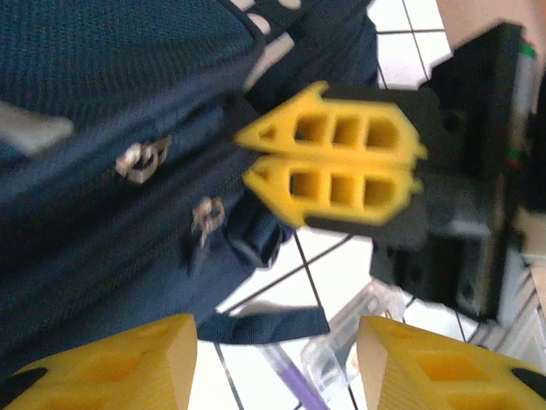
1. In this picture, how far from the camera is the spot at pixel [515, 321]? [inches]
Approximately 20.5 inches.
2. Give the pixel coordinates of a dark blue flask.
There isn't a dark blue flask in this view.
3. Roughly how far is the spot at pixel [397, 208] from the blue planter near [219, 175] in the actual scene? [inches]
There isn't a blue planter in this view.
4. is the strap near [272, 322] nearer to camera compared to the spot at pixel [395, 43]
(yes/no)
Yes
